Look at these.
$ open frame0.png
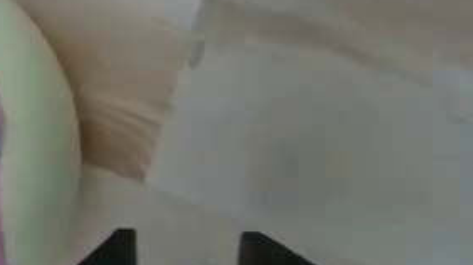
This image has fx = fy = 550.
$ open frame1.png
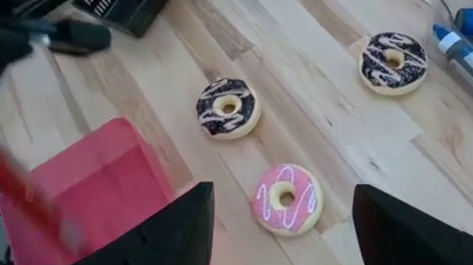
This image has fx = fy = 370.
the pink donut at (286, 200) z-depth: 43.0 cm.
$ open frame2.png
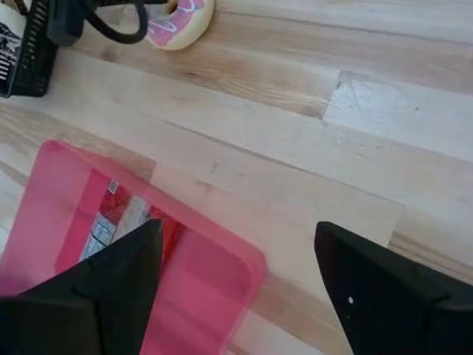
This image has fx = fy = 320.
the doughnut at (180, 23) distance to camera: 30.9 cm.
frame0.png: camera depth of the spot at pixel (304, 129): 11.6 cm.
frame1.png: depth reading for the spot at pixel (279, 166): 43.5 cm.
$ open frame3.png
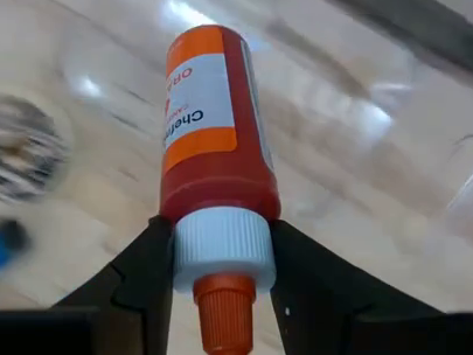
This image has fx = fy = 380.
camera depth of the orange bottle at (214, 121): 11.1 cm.
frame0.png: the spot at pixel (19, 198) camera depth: 9.5 cm.
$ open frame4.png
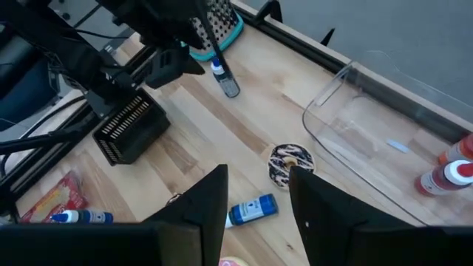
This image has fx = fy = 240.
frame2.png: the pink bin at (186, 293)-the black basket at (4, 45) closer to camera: The pink bin.
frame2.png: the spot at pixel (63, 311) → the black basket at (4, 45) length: 47.9 cm.
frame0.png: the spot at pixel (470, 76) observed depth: 11.2 cm.
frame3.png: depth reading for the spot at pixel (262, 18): 25.7 cm.
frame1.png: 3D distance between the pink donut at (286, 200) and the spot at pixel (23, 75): 47.1 cm.
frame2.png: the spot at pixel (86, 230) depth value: 36.6 cm.
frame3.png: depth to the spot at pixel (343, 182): 28.7 cm.
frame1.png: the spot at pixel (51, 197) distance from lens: 50.9 cm.
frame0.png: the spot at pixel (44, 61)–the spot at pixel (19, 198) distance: 2.7 cm.
